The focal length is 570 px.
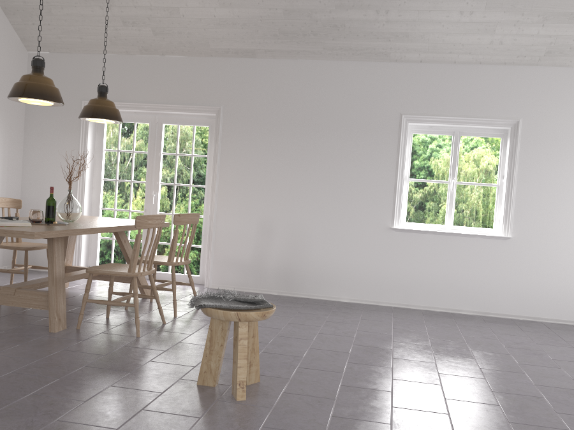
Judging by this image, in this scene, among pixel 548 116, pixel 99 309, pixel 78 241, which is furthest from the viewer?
pixel 78 241

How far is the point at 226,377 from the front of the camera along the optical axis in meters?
3.37

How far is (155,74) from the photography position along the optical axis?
661cm

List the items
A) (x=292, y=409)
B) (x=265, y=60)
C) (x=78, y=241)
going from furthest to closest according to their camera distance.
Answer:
(x=78, y=241), (x=265, y=60), (x=292, y=409)

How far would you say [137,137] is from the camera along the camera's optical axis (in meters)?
6.89

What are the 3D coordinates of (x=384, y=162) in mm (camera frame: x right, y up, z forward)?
(1062, 567, 6129)

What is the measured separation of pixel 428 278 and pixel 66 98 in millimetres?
4709

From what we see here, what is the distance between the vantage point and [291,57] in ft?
20.6

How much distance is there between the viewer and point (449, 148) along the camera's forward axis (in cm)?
620

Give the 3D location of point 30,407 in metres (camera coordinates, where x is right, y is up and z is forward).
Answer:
(-1.23, -0.93, 2.73)

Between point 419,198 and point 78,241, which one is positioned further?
point 78,241

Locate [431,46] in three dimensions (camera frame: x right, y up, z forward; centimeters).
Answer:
(149, 174, 584)

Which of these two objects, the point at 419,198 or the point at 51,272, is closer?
the point at 51,272

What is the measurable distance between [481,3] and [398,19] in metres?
0.78

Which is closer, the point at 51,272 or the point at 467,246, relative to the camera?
the point at 51,272

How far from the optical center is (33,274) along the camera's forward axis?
21.6ft

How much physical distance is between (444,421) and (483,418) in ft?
0.80

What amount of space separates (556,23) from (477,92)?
96cm

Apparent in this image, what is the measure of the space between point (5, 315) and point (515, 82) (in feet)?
17.3

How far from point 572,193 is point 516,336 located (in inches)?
67.8

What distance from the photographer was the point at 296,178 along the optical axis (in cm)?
631

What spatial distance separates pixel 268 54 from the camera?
630 cm

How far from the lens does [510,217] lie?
5.89m
